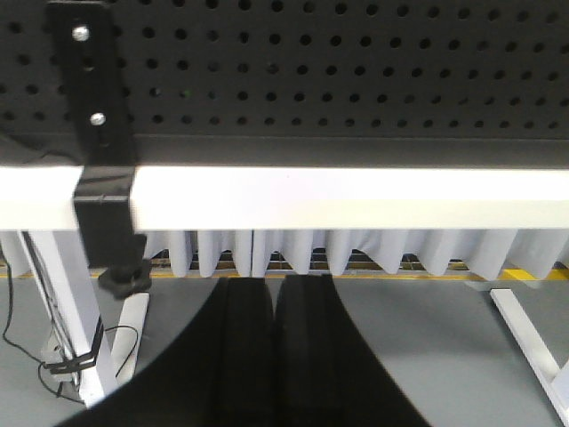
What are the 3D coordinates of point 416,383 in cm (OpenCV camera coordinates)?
(35.2, 47.1, 109.3)

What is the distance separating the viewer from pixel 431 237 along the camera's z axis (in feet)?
4.273

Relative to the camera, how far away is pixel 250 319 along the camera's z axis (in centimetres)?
9.2

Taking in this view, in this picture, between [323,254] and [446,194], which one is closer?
[446,194]

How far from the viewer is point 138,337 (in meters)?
1.113

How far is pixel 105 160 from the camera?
275 mm

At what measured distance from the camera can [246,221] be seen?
0.895ft

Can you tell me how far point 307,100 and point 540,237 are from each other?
1.332 m

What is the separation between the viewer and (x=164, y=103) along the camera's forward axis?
259 mm

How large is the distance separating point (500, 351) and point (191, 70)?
1239 millimetres

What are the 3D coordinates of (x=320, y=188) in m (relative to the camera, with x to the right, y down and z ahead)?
(0.029, -0.004, 0.274)

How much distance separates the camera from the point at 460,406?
1.054m

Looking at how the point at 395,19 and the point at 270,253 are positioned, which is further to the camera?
the point at 270,253

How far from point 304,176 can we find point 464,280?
1.272m

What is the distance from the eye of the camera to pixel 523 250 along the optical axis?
137.4 cm

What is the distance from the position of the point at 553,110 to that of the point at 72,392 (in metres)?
1.100

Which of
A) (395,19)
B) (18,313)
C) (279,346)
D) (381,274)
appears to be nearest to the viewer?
(279,346)

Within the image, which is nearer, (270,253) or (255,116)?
(255,116)

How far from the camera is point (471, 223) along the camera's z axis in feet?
0.940

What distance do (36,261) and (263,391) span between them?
26.60 inches

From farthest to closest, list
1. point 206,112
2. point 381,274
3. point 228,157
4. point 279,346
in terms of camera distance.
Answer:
1. point 381,274
2. point 228,157
3. point 206,112
4. point 279,346

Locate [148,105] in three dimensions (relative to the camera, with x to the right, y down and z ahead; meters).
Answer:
(-0.075, -0.053, 0.260)
